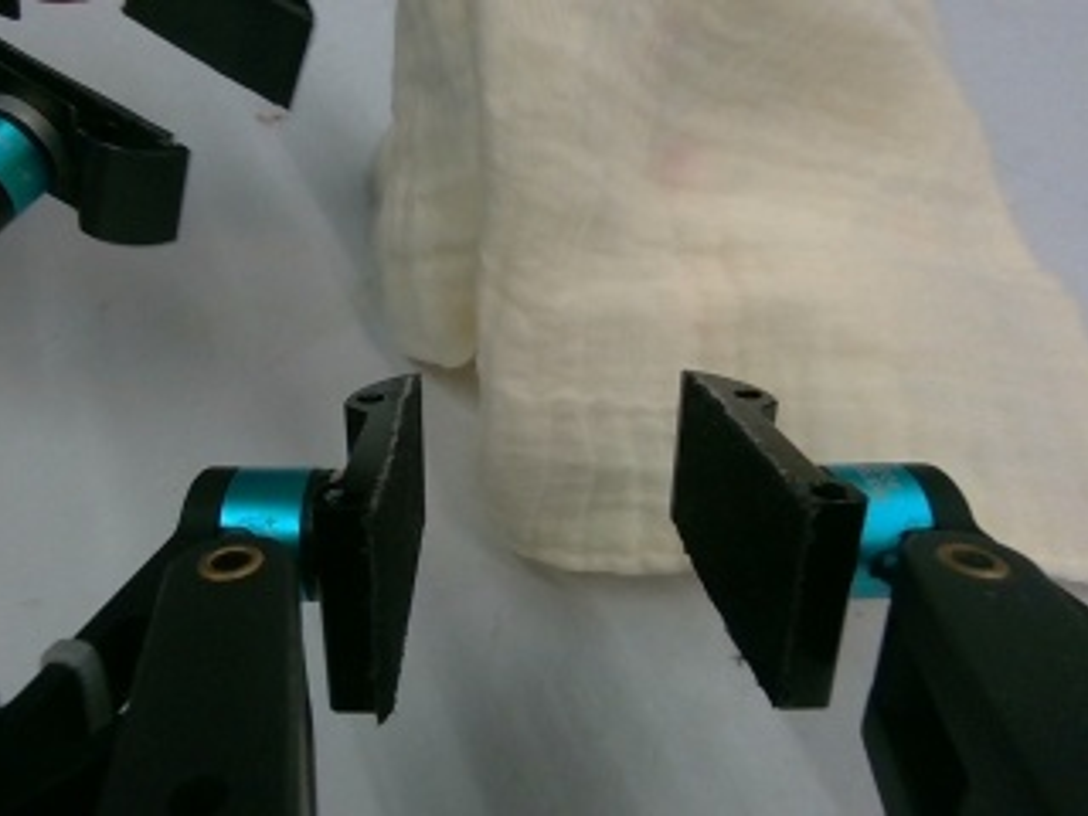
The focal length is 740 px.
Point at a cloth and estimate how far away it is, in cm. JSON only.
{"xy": [688, 192], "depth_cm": 18.4}
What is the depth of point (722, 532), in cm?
8.5
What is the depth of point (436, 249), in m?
0.164
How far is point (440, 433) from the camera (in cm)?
16.1
